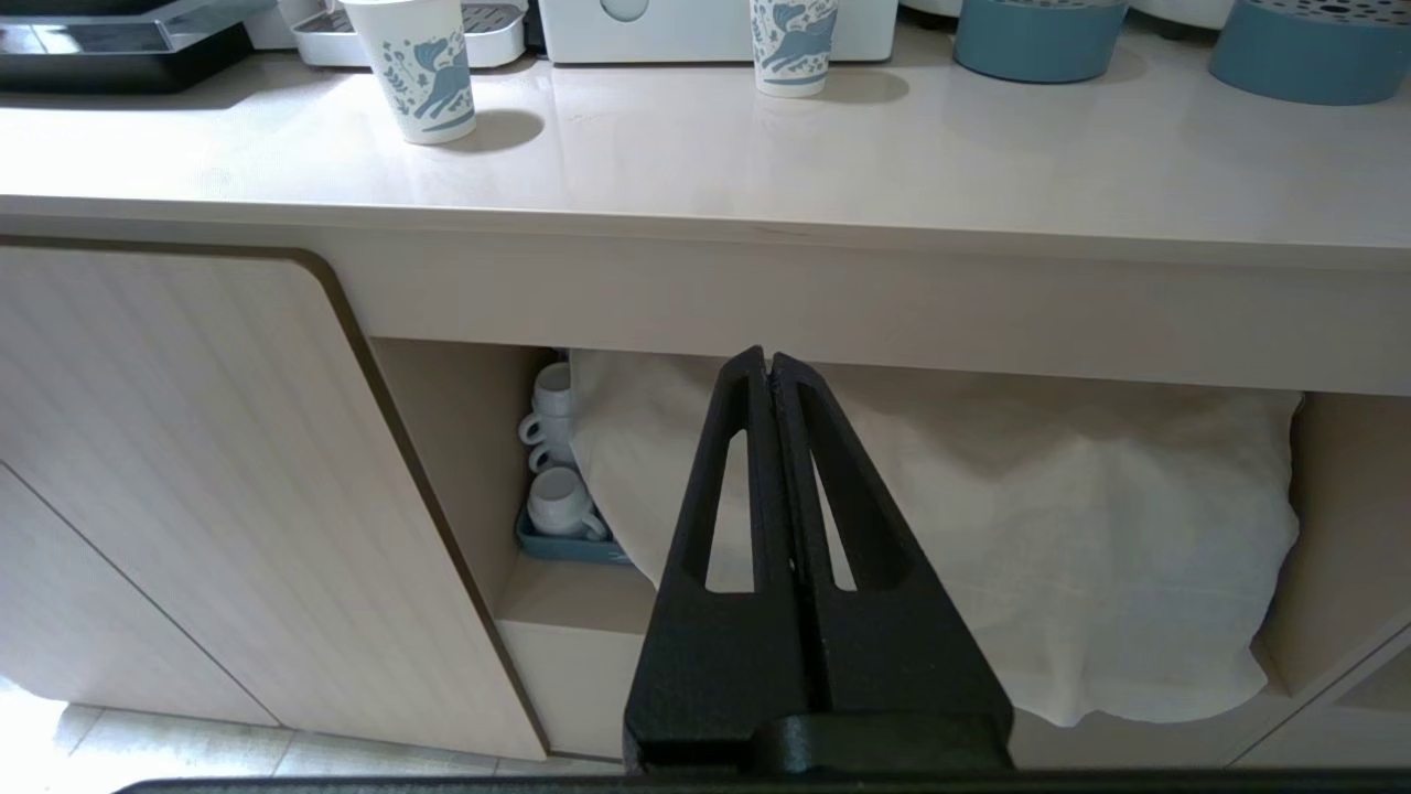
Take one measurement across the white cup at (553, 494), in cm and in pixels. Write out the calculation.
True span ≈ 8.0 cm
Opposite edges: (542, 472), (575, 536)
Span in the image = √((575 - 542)² + (536 - 472)²) = 72 px
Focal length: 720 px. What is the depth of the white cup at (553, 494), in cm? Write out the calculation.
Depth = focal length · true span / span in the image = 720 · 8.0 / 72 = 80.0 cm
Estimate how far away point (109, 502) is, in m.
0.688
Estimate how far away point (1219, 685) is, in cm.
69.1
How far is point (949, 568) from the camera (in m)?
0.716
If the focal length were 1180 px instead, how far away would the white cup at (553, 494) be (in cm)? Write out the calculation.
Depth = focal length · true span / span in the image = 1180 · 8.0 / 72 = 131.1 cm
